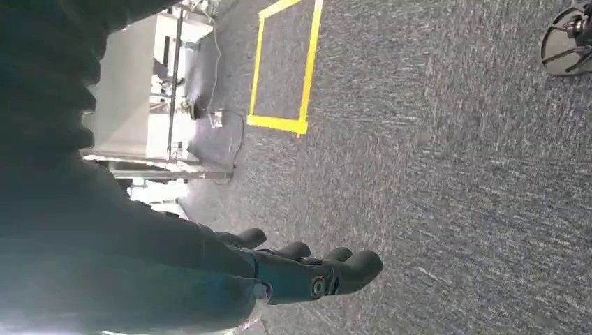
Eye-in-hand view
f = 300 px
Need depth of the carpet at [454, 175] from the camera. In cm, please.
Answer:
Approximately 52.3 centimeters.
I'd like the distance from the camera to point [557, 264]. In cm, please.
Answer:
Approximately 39.9 centimeters.
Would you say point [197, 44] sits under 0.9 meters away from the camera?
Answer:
No.
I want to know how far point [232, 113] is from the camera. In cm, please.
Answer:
Approximately 130.9 centimeters.
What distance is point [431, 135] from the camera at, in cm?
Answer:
Approximately 56.8 centimeters.
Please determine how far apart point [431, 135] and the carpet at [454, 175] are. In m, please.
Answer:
Approximately 0.091 meters.
